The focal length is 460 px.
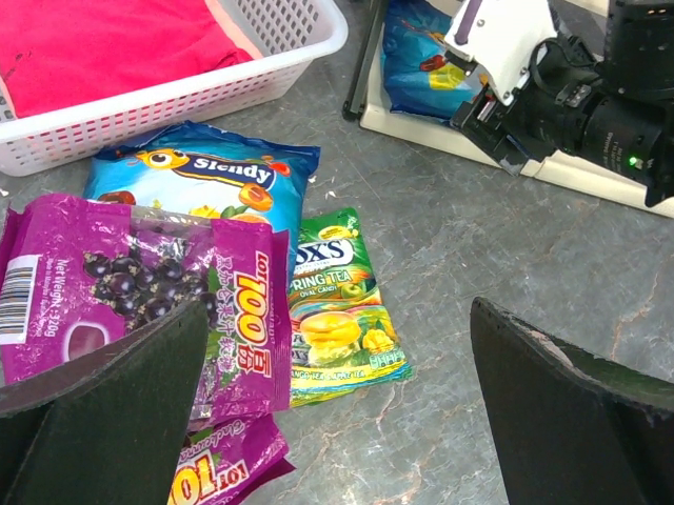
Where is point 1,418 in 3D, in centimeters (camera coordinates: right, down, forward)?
(-4.5, 2.2, 6.2)

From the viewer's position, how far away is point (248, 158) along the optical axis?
0.407 m

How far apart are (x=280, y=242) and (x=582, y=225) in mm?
417

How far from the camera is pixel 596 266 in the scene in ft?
1.771

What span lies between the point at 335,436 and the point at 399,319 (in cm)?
12.3

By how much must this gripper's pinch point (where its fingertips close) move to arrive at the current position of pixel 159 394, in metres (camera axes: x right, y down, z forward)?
(-0.043, 0.015, -0.039)

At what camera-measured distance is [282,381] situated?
30.9cm

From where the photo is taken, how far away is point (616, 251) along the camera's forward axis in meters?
0.560

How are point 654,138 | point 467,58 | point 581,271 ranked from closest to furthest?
point 654,138 → point 467,58 → point 581,271

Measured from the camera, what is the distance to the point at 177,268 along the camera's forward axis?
27.6cm

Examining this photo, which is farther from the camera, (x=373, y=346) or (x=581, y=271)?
(x=581, y=271)

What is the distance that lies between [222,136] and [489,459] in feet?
1.263

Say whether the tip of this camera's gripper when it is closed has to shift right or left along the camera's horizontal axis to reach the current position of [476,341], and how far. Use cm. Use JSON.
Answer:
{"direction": "right", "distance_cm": 4.4}

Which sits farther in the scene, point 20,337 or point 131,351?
point 20,337

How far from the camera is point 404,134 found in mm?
516

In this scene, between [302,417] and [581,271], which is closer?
[302,417]

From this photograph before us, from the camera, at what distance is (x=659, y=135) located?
0.267m

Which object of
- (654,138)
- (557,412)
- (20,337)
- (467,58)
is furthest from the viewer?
(467,58)

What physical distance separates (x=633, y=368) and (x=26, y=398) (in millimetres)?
577

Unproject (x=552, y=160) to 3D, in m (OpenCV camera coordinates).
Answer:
(0.262, -0.112, 0.548)

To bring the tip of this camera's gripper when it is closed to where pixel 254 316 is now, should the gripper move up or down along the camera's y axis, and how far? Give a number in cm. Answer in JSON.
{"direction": "down", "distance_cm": 2.1}

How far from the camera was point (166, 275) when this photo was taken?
0.892 feet

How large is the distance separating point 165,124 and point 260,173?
0.104 m

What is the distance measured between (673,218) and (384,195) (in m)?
0.429

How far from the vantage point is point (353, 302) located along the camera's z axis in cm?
40.3

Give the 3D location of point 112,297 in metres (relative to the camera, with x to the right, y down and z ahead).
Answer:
(-0.125, 0.025, 0.254)

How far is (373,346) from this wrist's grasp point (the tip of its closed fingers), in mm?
249
